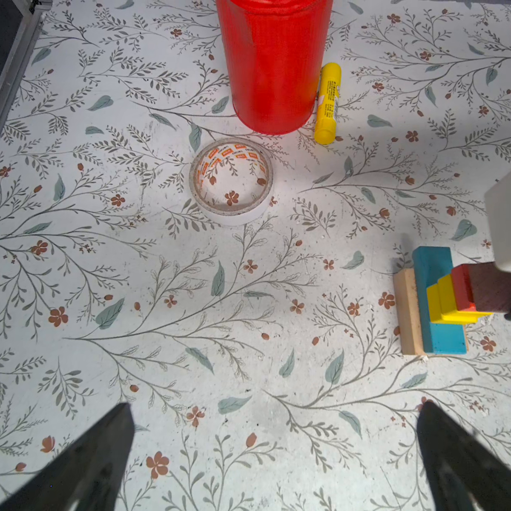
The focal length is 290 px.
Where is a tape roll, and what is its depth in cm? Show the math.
Position in the image: (233, 171)
Endpoints: (223, 224), (238, 138)
Size in the image = √((238 − 223)² + (224 − 138)²) = 87 px
Physical size ≈ 9.5 cm
Depth = focal length × physical size ÷ size in the image = 290 × 9.5 ÷ 87 = 31.7 cm
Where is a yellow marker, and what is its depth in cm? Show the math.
Position in the image: (332, 71)
Endpoints: (324, 144), (332, 62)
Size in the image = √((332 − 324)² + (144 − 62)²) = 82 px
Physical size ≈ 10.1 cm
Depth = focal length × physical size ÷ size in the image = 290 × 10.1 ÷ 82 = 35.7 cm
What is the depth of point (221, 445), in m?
0.256
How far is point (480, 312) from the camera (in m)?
0.209
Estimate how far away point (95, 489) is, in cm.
8.0
